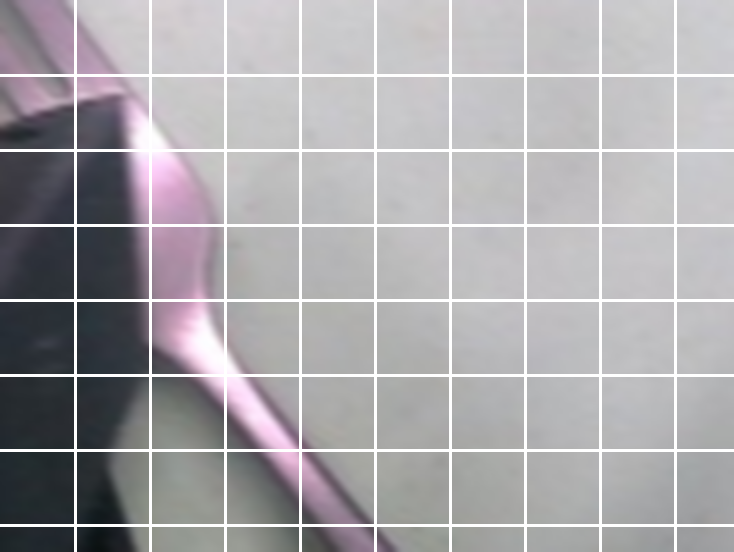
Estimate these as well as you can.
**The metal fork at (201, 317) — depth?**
12.9 cm

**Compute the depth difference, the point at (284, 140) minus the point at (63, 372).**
4.8 cm

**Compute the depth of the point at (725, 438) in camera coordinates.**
13.8 cm

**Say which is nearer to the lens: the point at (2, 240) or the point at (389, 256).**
the point at (2, 240)

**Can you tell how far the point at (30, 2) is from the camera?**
13.2 cm

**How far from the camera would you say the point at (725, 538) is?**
13.5 cm

